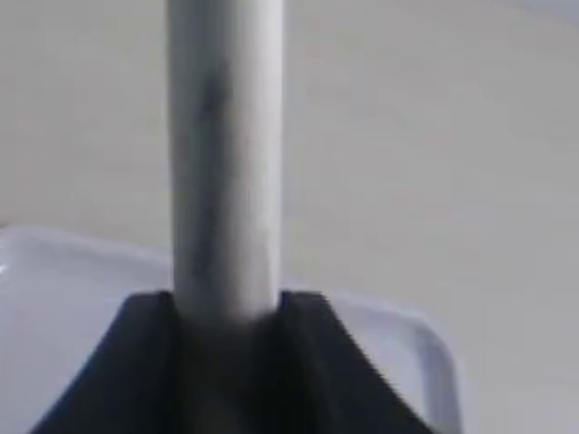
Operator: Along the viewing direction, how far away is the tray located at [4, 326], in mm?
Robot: Roughly 384 millimeters
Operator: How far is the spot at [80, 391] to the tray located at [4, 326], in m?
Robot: Roughly 0.312 meters
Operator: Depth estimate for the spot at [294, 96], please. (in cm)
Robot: Roughly 52.2 centimeters
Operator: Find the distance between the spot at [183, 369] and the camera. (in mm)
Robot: Roughly 108 millimeters
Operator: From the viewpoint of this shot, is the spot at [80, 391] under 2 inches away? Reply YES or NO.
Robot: NO
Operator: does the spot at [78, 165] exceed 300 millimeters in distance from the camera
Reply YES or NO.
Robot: YES
